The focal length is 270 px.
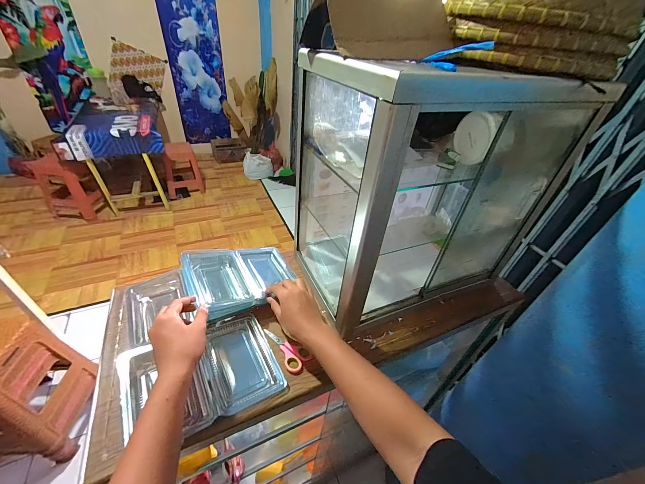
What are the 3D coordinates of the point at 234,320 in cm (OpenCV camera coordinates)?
(-19.6, 17.5, 60.4)

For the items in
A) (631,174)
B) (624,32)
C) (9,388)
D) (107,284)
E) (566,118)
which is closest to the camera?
(624,32)

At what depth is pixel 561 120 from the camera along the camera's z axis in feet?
1.70

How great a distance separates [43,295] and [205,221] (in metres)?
1.24

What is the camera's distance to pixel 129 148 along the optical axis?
89.78 inches

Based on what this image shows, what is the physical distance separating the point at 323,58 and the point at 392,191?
0.24 m

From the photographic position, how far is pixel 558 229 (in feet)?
3.15

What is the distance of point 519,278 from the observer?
1.08 metres

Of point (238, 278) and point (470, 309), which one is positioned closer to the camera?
point (238, 278)

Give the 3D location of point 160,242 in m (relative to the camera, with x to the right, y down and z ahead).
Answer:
(-1.371, 0.006, 2.294)

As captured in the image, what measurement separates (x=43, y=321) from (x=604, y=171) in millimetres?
2447

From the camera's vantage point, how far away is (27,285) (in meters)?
1.93

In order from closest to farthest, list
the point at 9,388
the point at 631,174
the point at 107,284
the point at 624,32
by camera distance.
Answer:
the point at 624,32
the point at 631,174
the point at 9,388
the point at 107,284

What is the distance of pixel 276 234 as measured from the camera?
8.477 feet

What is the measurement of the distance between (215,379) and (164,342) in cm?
12.8

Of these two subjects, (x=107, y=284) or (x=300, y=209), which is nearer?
(x=300, y=209)

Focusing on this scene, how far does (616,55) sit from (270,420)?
1510 mm

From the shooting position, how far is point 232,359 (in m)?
0.53

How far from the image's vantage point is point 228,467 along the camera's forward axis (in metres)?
0.67

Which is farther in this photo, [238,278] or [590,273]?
[238,278]

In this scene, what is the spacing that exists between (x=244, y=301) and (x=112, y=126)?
8.163ft

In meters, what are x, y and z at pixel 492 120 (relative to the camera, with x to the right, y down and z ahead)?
(0.299, -0.214, 0.476)

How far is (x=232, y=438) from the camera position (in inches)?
44.59
